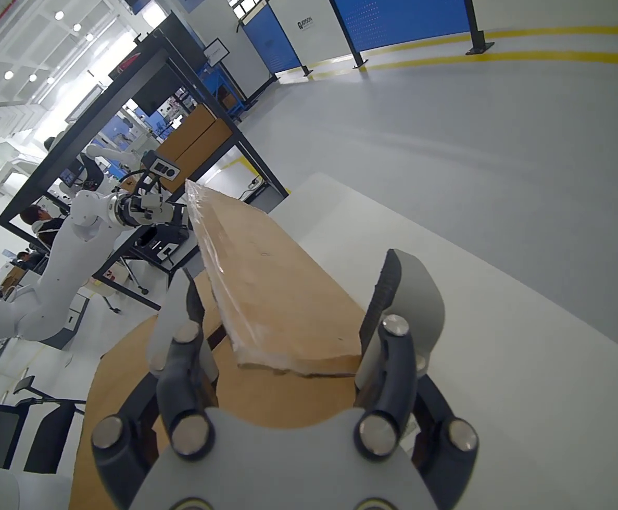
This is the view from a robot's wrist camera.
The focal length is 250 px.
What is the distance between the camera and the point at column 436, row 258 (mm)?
Around 355 millimetres.
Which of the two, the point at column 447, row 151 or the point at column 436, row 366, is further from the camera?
The point at column 447, row 151 is deeper.
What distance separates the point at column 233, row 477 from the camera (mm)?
It's 49 millimetres away.
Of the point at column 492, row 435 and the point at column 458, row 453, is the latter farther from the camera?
no
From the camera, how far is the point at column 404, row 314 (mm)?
Roughly 84 millimetres.
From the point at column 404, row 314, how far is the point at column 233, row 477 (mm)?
It comes to 63 millimetres.
